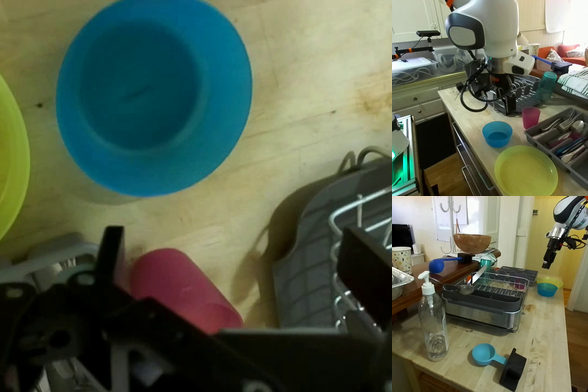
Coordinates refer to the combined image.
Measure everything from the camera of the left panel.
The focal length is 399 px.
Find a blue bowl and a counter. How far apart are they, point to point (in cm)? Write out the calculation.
Blue bowl: at (154, 98), depth ≈ 27.9 cm
Counter: at (320, 65), depth ≈ 30.5 cm
Offset in the image plane ≈ 13.1 cm
Depth offset = 30.5 − 27.9 = 2.6 cm
Distance = √(offset in the image plane² + depth offset²) = √(13.1² + 2.6²) = 13.4 cm
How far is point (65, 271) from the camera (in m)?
0.294
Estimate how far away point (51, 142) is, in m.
0.274
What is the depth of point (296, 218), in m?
0.368
